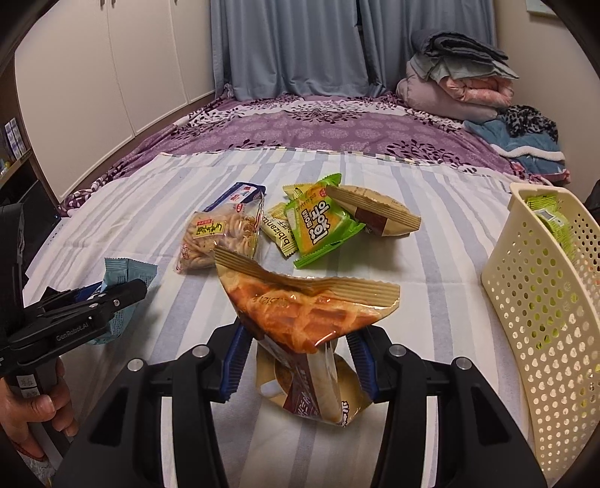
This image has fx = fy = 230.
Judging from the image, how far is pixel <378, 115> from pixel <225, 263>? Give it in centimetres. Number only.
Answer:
105.7
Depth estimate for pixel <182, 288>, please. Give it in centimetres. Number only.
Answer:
21.6
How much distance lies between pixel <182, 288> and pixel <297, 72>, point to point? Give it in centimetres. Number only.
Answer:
141.7
